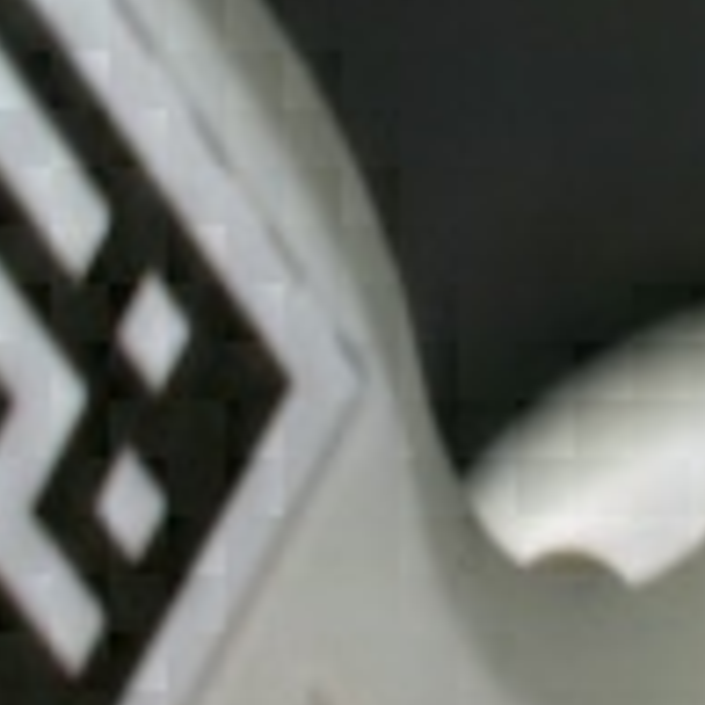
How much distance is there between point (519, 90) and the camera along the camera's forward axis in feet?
0.598

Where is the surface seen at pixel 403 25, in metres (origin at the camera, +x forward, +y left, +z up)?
(0.182, -0.008, 0.029)

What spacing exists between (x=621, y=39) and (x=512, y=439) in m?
0.041

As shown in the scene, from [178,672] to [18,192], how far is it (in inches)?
0.64

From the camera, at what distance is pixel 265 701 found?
0.210ft

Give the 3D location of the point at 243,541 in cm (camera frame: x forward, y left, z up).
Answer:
(6.2, 0.6, -0.6)

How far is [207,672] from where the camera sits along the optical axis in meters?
0.064

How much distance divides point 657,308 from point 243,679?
136mm

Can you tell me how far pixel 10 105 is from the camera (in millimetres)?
58

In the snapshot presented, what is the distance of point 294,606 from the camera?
0.063 meters

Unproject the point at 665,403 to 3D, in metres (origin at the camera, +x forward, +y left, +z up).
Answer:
(0.185, -0.052, -0.005)

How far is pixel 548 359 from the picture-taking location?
0.190 meters

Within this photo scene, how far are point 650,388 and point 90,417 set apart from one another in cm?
13.8

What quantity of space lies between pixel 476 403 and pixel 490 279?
0.041 ft

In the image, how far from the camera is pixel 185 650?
0.209 ft

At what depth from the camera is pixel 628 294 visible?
0.187m

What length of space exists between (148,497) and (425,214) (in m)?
0.129

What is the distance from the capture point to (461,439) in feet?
0.638
